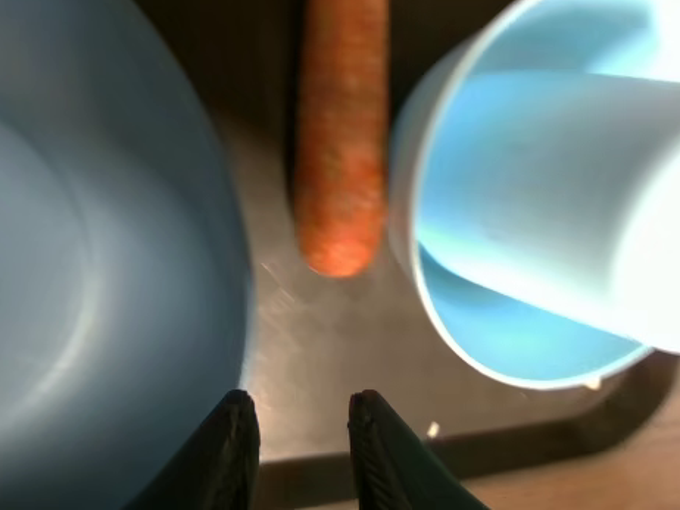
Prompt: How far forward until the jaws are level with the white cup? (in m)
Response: 0.024

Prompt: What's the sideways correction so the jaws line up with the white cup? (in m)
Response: right by 0.064

